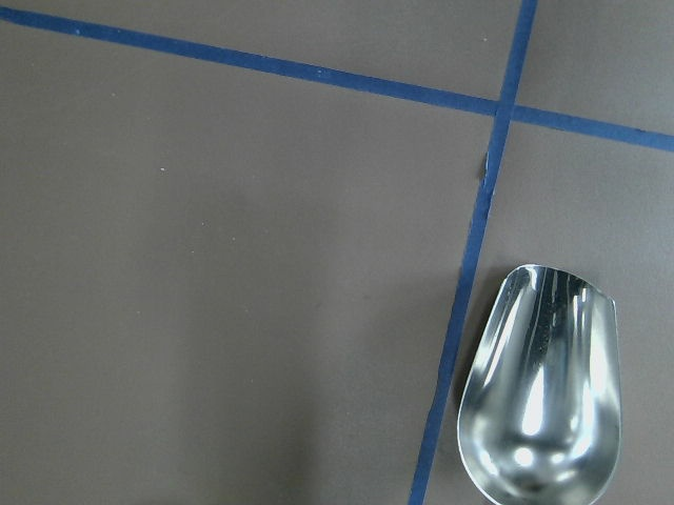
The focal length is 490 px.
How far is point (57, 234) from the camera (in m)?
0.333
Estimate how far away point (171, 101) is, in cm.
32.4
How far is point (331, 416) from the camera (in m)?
0.332
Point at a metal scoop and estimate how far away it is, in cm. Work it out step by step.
Location: (539, 428)
Edges: (467, 385), (618, 385)
Apparent size = 618 - 467 = 151 px
Actual size: about 9.5 cm
Depth = focal length * actual size / apparent size = 490 * 9.5 / 151 = 30.8 cm
